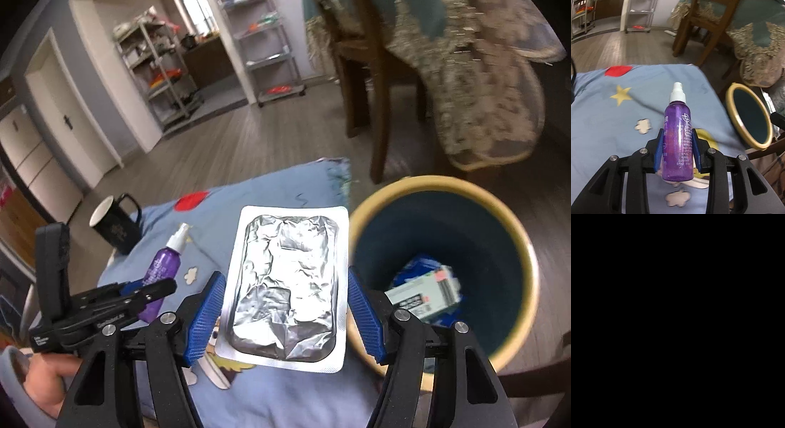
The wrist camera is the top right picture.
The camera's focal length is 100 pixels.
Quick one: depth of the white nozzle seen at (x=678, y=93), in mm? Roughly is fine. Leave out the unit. 130
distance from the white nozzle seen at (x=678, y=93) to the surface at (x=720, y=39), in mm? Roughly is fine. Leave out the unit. 511
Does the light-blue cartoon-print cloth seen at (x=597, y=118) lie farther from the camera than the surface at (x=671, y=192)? yes
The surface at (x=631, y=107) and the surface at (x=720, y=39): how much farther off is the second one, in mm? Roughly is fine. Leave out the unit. 224
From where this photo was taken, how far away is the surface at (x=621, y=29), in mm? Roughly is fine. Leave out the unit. 961
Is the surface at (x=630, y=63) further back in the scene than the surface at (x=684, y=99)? yes
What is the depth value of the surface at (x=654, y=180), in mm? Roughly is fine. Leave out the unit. 137
